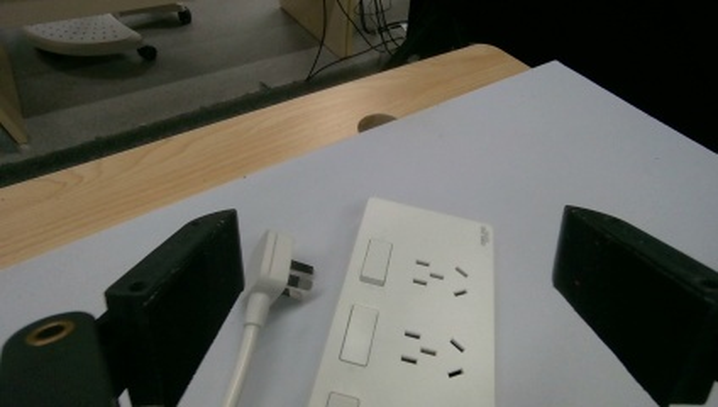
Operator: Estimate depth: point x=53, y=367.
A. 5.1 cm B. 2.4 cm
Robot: A
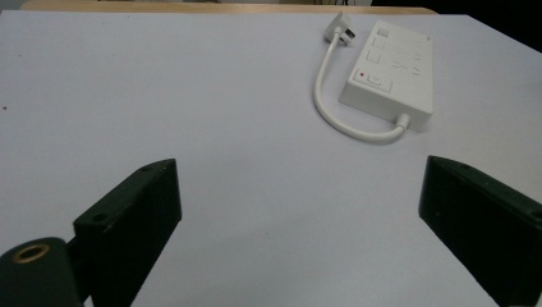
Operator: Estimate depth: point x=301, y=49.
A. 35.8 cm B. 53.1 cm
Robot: A
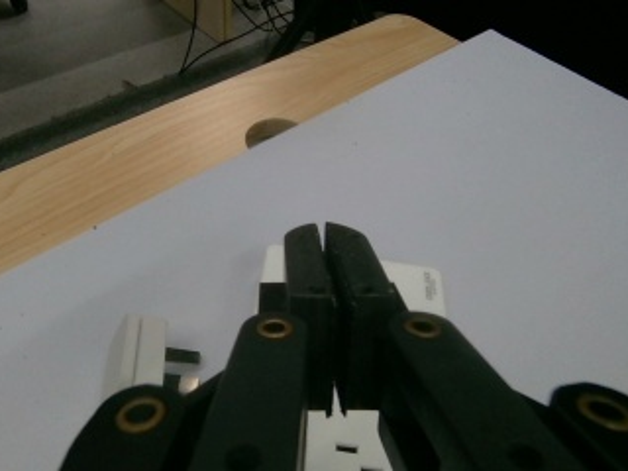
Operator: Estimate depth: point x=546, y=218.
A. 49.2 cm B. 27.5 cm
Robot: B
